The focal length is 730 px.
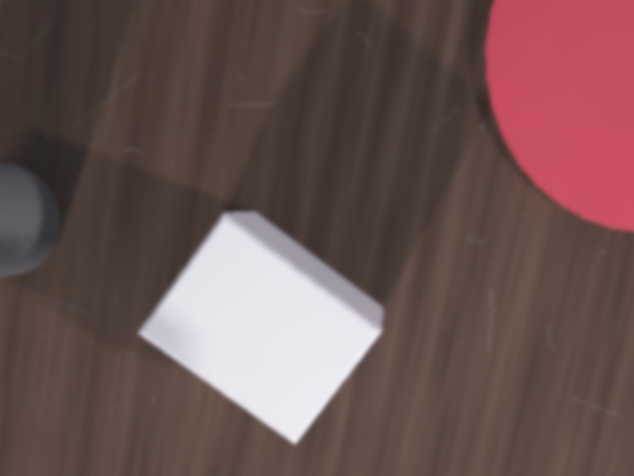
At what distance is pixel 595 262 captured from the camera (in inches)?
8.38

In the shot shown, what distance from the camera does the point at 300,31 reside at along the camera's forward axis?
21.9cm

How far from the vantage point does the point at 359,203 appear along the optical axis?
21.9 cm

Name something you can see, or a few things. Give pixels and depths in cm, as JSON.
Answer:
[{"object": "block", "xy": [265, 321], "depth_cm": 18.2}]

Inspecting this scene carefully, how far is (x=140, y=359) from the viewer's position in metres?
0.228

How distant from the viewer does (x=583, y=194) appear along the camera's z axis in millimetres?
208
